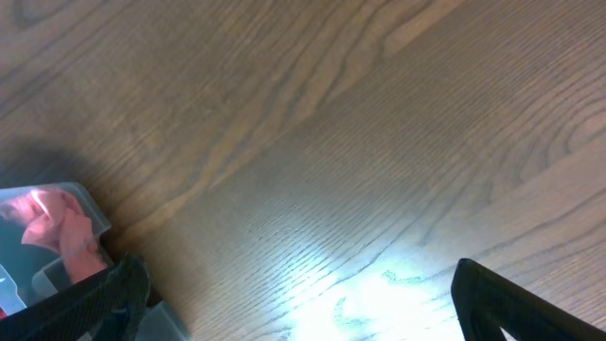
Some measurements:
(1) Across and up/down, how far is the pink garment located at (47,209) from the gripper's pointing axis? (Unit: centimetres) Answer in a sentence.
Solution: Go 24 cm to the left and 8 cm down.
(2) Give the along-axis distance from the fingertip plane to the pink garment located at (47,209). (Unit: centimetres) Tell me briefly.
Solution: About 17 cm along the axis.
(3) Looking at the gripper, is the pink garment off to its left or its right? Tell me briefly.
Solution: Left, that's it.
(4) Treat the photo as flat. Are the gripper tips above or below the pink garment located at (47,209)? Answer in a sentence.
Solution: The gripper tips appear below the pink garment located at (47,209) in the photo.
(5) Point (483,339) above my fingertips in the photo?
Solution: No.
